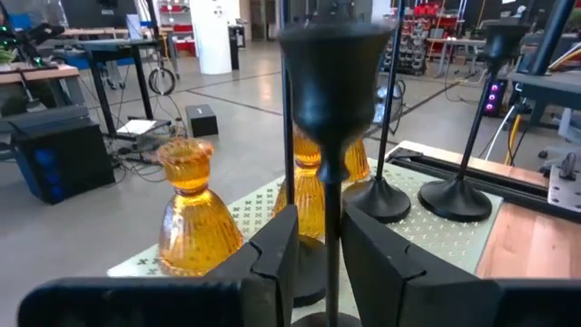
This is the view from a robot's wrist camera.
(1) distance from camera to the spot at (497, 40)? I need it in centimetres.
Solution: 23.6 centimetres
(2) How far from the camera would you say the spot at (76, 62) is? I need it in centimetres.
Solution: 264.1 centimetres
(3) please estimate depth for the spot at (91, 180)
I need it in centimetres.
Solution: 221.0 centimetres
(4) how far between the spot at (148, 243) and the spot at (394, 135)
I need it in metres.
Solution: 2.533 metres
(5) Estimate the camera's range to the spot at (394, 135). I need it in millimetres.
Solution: 3149 millimetres
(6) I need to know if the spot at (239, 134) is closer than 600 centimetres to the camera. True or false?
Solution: true
